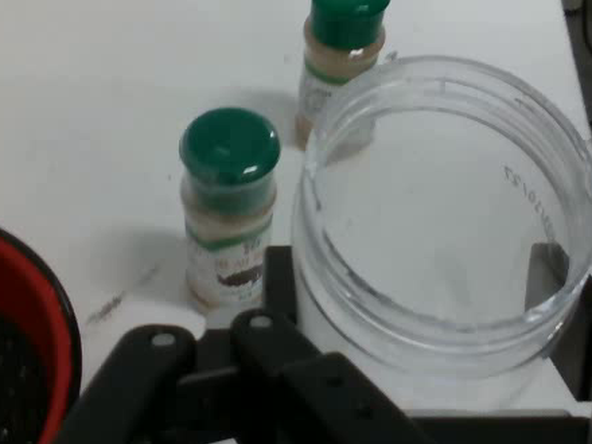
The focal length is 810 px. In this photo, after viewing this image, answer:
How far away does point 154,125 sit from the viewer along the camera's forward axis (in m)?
0.431

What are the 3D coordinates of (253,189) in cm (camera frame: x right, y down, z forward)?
(-1.5, -1.2, 29.5)

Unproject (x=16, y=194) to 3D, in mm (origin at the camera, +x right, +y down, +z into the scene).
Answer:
(-137, -14, 400)

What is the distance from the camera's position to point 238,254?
0.328 m

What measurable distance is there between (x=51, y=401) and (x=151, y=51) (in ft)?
0.785

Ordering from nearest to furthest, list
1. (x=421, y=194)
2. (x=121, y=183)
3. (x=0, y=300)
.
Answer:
(x=421, y=194)
(x=0, y=300)
(x=121, y=183)

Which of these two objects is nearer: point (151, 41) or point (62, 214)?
point (62, 214)

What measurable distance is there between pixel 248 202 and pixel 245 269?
4.6cm

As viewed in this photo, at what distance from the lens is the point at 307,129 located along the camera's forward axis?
41.6cm

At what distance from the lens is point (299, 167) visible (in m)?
0.421

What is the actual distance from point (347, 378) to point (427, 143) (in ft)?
0.268

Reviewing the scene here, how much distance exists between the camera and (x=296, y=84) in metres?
0.455

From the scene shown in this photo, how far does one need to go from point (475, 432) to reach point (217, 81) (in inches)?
14.08

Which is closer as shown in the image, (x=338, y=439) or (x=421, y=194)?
(x=338, y=439)

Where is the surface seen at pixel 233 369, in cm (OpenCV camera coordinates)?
(-1.1, 2.5, 14.1)

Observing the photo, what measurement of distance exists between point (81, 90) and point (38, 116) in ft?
0.091

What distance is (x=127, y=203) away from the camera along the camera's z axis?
0.401 meters

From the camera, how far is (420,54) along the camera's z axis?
475mm

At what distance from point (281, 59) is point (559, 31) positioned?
170mm

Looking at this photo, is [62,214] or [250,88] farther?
[250,88]

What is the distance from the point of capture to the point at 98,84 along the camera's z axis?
0.446m

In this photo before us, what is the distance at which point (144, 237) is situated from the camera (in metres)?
0.390

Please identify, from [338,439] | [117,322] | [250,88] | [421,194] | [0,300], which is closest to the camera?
[338,439]
